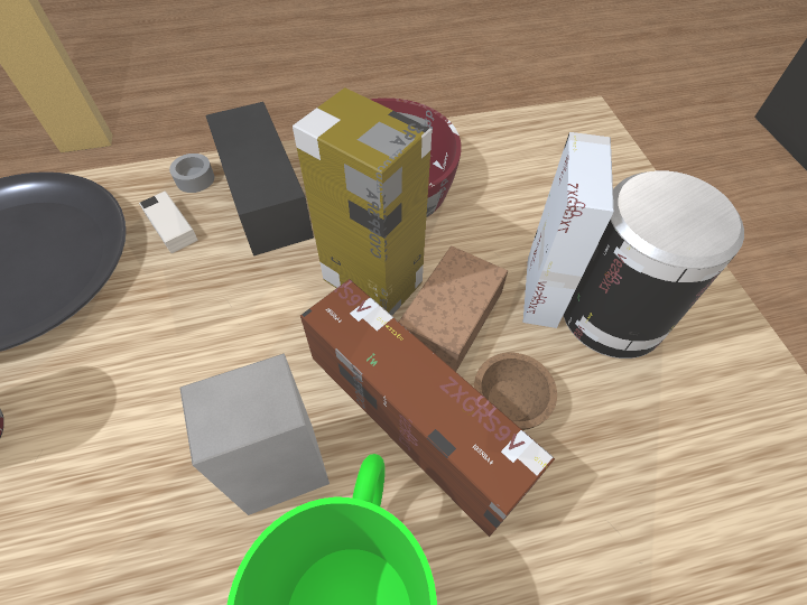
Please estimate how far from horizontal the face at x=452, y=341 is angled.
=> about 0°
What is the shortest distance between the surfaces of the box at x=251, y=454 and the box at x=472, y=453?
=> about 1.2 inches
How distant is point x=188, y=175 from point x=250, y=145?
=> about 3.2 inches
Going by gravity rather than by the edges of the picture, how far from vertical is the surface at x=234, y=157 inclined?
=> about 90°
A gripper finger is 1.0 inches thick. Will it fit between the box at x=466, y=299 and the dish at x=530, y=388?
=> no
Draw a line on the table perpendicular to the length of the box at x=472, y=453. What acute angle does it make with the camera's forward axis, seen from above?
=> about 45°
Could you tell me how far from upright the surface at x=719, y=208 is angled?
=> about 90°
